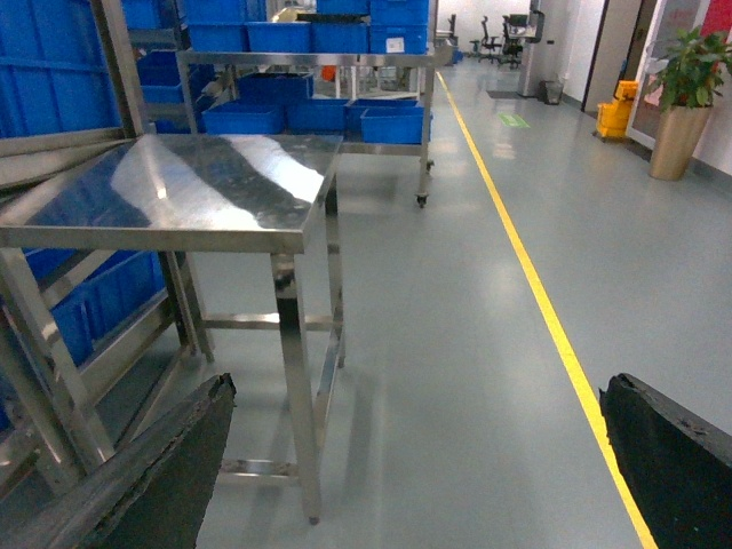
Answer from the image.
(1) For my depth test, please say which of the spot at pixel (320,159) and the spot at pixel (32,229) is the farther object. Reply in plain English.
Solution: Of the spot at pixel (320,159) and the spot at pixel (32,229), the one sitting further away is the spot at pixel (320,159).
(2) Give me the range from the camera to the spot at pixel (111,150). Reply in plain English.
Solution: The range from the camera to the spot at pixel (111,150) is 110.2 cm.
(3) Which of the spot at pixel (33,185) and the spot at pixel (150,408) is at the greater distance from the camera? Reply in plain English.
Solution: Measured from the camera, the farther of the spot at pixel (33,185) and the spot at pixel (150,408) is the spot at pixel (150,408).
